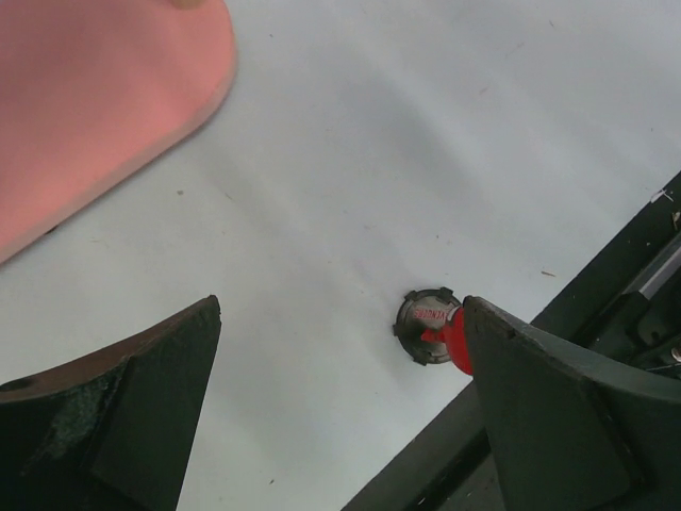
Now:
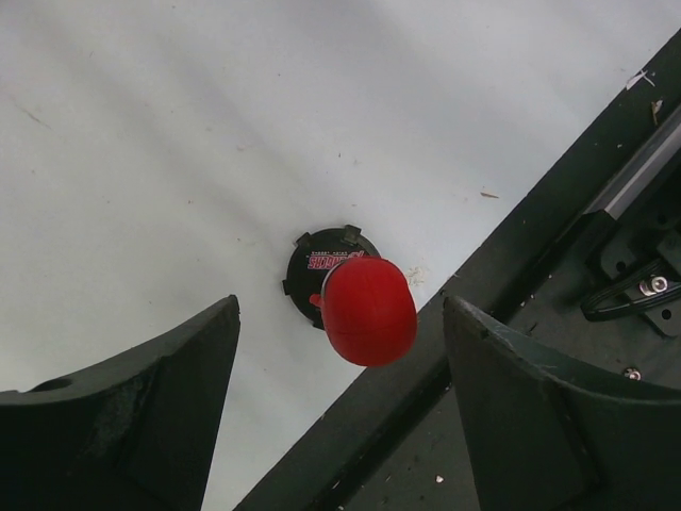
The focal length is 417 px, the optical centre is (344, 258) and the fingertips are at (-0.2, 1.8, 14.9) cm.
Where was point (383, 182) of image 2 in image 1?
[468, 258]
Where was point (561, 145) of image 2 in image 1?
[603, 240]
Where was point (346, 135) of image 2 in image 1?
[442, 223]
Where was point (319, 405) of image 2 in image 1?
[413, 428]
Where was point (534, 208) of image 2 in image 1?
[582, 286]
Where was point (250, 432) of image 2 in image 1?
[358, 445]
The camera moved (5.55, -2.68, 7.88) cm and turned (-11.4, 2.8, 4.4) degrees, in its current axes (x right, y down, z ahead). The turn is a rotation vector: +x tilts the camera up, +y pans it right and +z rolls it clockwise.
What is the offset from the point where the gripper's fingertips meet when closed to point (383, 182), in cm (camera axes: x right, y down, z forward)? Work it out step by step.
In image 1: (468, 258)
Lens distortion: small
With the camera's turn undone = (468, 258) rotated by (11.4, -2.8, -4.4) degrees = (445, 166)
Disparity in x = 445 - 383 = 62 px
Pixels from centre = 445 - 344 = 101 px
Depth = (focal length * move right - pixels from centre * move ahead) / disparity = (417 * 5.55 - 101 * 7.88) / 62 = (2314.35 - 795.88) / 62 = 1518.47 / 62 = 24.5 cm
Right of the camera = (x - centre x) * depth / focal length = (383 - 344) * 24.5 / 417 = 2.3 cm
Down from the camera = (y - centre y) * depth / focal length = (182 - 258) * 24.5 / 417 = -4.5 cm
From the fingertips = (right, down, depth) - fingertips = (2.3, -4.5, 24.5) - (-0.2, 1.8, 14.9) = (2.5, -6.3, 9.6) cm
If I closed now, would that point be between the fingertips? no
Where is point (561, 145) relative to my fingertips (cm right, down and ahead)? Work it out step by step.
In image 1: (603, 240)
Lens distortion: small, but the parallax is too slight for a reliable depth
Depth ~ 25.5 cm
Right of the camera ~ 13.4 cm
Down from the camera ~ -7.0 cm
From the fingertips = (right, down, depth) - fingertips = (13.4, -7.0, 25.5) - (-0.2, 1.8, 14.9) = (13.6, -8.8, 10.6) cm
If I closed now, would that point be between the fingertips? no
